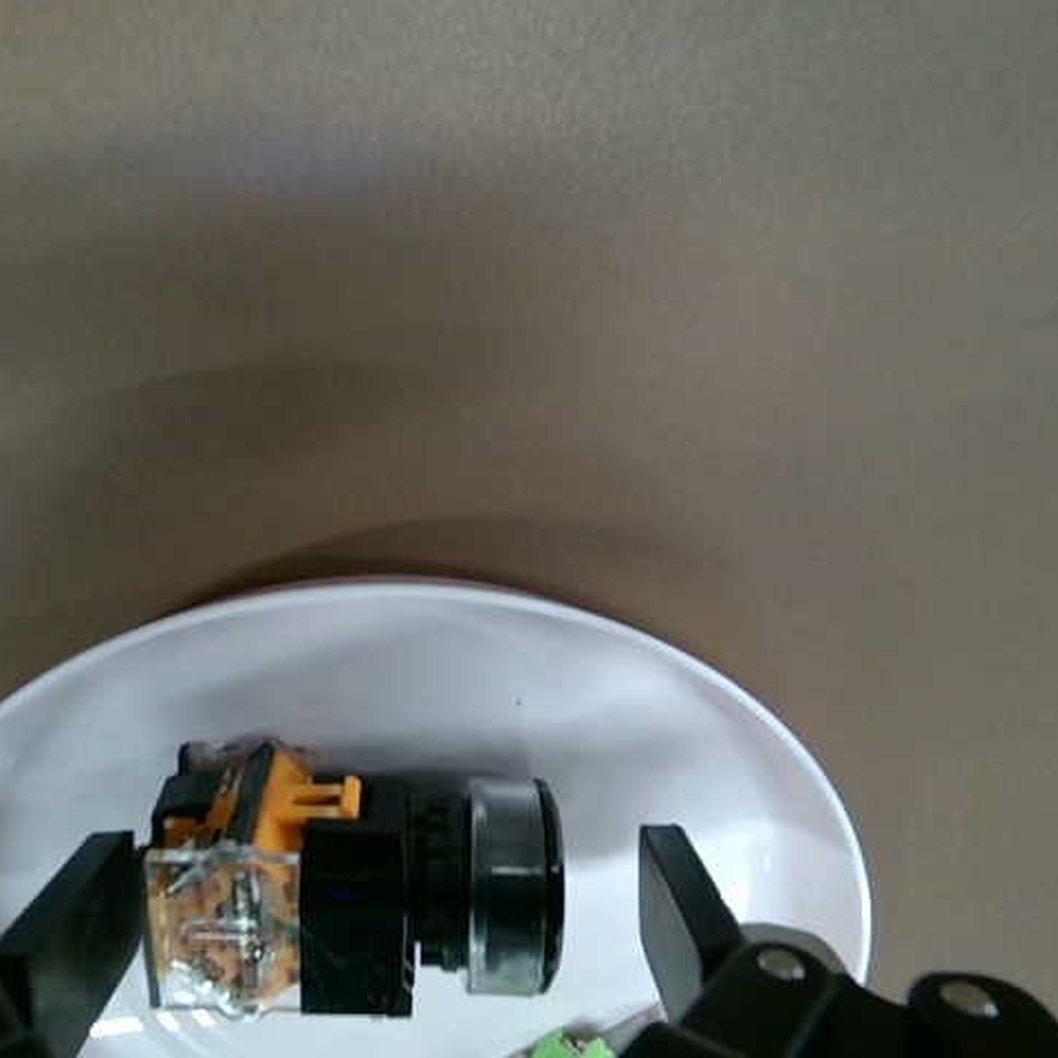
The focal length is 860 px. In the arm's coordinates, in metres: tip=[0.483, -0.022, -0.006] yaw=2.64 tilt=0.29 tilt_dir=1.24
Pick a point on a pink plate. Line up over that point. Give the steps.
Pink plate: at (397, 660)
Where the gripper would land: (387, 842)
Error right in the image ≈ 0.003 m
Error up in the image ≈ 0.043 m
Image right, in the arm's axes = (cos(yaw), sin(yaw)) = (cos(2.64), sin(2.64)) = (-0.877, 0.481)
Image up, in the arm's axes = (-sin(yaw), cos(yaw)) = (-0.481, -0.877)
Move = error right × image right + error up × image up = 0.003 × (-0.877, 0.481) + 0.043 × (-0.481, -0.877) = (-0.023, -0.036) m
Goal = tip + move = (0.483, -0.022) + (-0.023, -0.036) = (0.460, -0.058) m
Distance to move = √((-0.023)² + (-0.036)²) = 0.043 m
Lined up to begin with (within 0.02 m)? 0.043 ≥ 0.02, so no
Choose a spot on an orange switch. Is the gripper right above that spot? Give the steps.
Orange switch: at (329, 891)
Where the gripper would land: (387, 842)
Error right in the image ≈ -0.009 m
Error up in the image ≈ 0.017 m, after correcting for the viewing angle (in raw pixels, the point is below the landing spot)
Image right, in the arm's axes = (cos(yaw), sin(yaw)) = (cos(2.64), sin(2.64)) = (-0.877, 0.481)
Image up, in the arm's axes = (-sin(yaw), cos(yaw)) = (-0.481, -0.877)
Move = error right × image right + error up × image up = -0.009 × (-0.877, 0.481) + 0.017 × (-0.481, -0.877) = (0.000, -0.019) m
Goal = tip + move = (0.483, -0.022) + (0.000, -0.019) = (0.483, -0.041) m
Distance to move = √(0.000² + (-0.019)²) = 0.019 m
Lined up (within 0.02 m)? 0.019 < 0.02, so yes
